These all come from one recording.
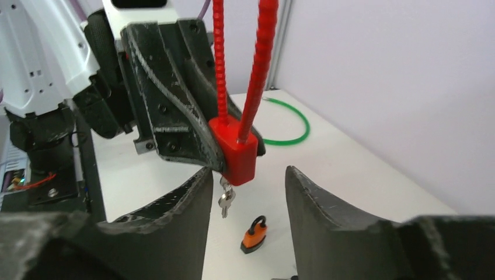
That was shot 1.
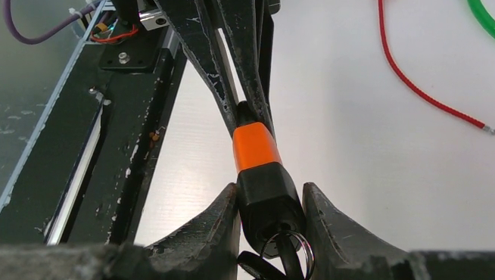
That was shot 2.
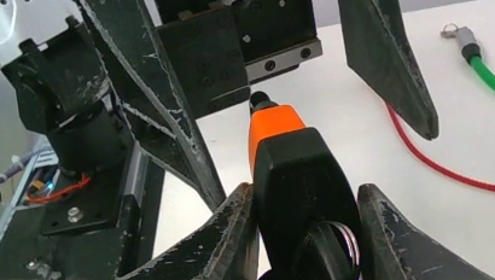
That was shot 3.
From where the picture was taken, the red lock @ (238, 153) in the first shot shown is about 13.4 cm away.
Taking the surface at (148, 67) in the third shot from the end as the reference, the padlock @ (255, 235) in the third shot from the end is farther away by 24.6 cm.
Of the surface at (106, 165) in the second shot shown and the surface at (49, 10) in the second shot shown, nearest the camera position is the surface at (106, 165) in the second shot shown.
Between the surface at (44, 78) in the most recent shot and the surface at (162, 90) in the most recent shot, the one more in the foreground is the surface at (162, 90) in the most recent shot.
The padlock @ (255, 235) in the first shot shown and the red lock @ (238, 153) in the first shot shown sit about 31.5 cm from each other.
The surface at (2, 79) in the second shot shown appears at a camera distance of 43.8 cm.
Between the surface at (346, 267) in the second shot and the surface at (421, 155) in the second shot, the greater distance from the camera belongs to the surface at (421, 155) in the second shot.
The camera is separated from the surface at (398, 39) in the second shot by 38.8 cm.
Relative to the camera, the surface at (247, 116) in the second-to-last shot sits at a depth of 15.1 cm.
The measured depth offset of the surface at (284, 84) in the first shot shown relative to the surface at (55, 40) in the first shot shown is 76.1 cm.
